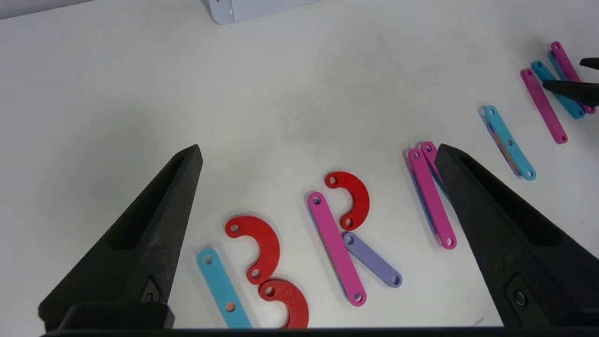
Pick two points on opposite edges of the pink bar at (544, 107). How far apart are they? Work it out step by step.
Physical size ~ 12.6 cm
Opposite edges: (524, 69), (563, 143)
Size in pixels = sqrt((563 - 524)**2 + (143 - 69)**2) = 84 px
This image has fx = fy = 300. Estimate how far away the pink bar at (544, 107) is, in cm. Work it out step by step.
Depth = focal length * physical size / size in pixels = 300 * 12.6 / 84 = 45.0 cm
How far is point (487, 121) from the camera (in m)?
0.427
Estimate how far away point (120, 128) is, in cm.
30.8
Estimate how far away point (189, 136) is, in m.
0.323
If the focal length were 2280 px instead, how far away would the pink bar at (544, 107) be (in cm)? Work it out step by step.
Depth = focal length * physical size / size in pixels = 2280 * 12.6 / 84 = 342.0 cm
